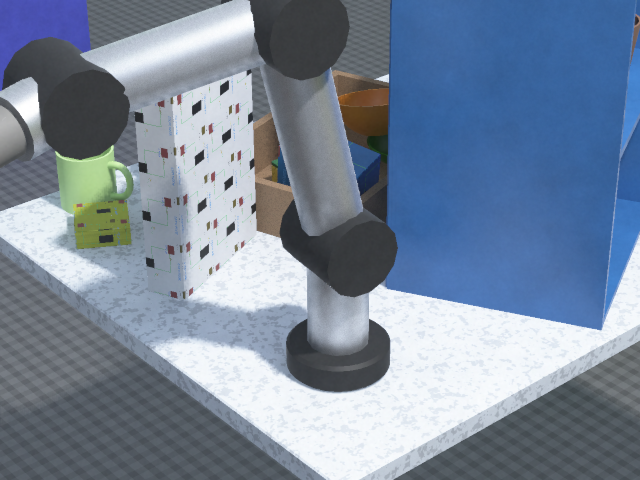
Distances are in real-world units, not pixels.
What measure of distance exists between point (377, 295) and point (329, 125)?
38.9 cm

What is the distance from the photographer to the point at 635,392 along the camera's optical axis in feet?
9.94

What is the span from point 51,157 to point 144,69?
103.94 inches

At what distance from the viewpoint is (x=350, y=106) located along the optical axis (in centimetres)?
211.7

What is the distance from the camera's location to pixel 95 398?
3025mm

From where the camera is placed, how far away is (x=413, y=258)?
1827 millimetres

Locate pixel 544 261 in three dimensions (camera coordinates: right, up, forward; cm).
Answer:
(26.9, -2.6, 176.0)

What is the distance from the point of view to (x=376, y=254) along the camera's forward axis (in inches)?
63.30

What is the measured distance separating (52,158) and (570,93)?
8.396ft

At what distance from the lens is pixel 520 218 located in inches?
68.66

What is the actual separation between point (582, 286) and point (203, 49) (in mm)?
591

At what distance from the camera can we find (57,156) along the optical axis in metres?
2.02

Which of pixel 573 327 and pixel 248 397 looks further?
pixel 573 327

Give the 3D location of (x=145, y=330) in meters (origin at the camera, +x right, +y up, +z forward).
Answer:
(-0.212, -0.110, 1.784)

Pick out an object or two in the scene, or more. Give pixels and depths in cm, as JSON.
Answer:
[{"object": "bowl", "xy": [366, 116], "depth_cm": 211.3}, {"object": "box", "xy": [196, 182], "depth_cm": 180.2}]

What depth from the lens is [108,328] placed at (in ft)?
5.99

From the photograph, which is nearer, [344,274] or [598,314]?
[344,274]

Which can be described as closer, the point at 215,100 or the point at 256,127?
the point at 215,100
